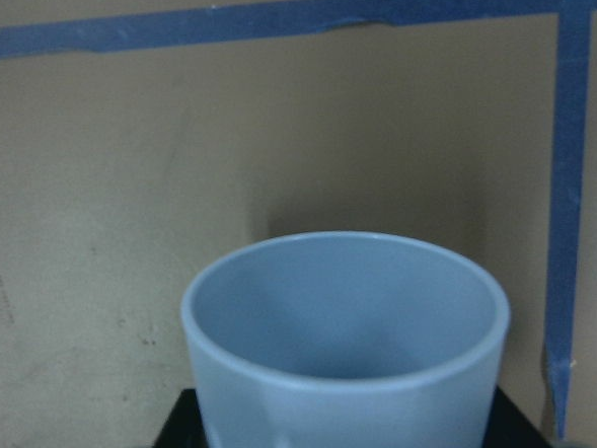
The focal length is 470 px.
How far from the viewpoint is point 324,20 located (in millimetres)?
141

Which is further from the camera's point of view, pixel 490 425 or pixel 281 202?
pixel 281 202

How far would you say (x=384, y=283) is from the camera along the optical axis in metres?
0.150

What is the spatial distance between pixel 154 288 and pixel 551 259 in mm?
136

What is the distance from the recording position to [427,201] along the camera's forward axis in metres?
0.154

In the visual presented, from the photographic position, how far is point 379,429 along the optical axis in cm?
9.5

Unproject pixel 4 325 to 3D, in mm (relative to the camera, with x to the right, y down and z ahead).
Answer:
(-105, 37, 168)

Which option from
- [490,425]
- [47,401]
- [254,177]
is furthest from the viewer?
[47,401]

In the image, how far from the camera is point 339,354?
0.155m

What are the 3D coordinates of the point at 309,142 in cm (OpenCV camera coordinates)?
(0.4, -2.6, 15.0)

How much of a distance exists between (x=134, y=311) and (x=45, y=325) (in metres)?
0.033

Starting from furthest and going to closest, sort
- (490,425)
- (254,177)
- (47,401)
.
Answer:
1. (47,401)
2. (254,177)
3. (490,425)

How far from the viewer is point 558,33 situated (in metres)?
0.141

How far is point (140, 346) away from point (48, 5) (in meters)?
0.114

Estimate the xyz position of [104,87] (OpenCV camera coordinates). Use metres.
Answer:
(-0.060, -0.043, 0.148)

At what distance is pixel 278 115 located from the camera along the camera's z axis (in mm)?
148

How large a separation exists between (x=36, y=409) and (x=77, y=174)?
9.3cm

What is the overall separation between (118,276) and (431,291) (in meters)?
0.105

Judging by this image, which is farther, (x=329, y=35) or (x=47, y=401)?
(x=47, y=401)

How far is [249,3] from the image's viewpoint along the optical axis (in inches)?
5.54

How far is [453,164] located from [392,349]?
0.062 m

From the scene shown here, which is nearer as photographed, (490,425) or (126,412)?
(490,425)

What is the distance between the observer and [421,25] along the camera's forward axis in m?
0.141
